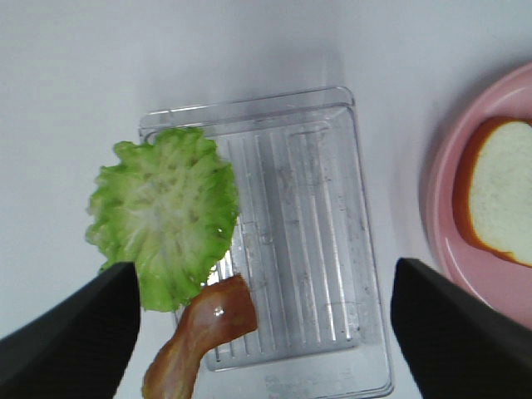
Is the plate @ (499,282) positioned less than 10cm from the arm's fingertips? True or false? false
